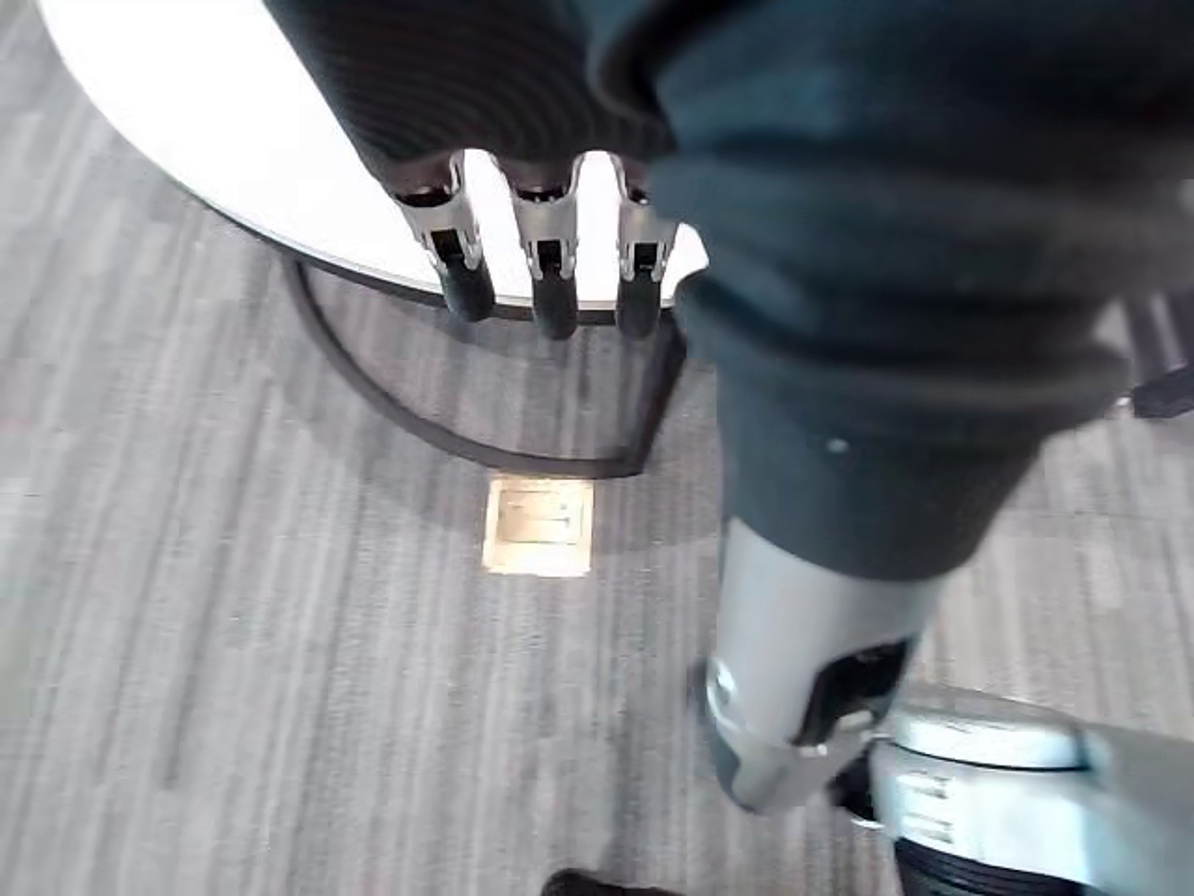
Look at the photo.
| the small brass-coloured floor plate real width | 13 cm |
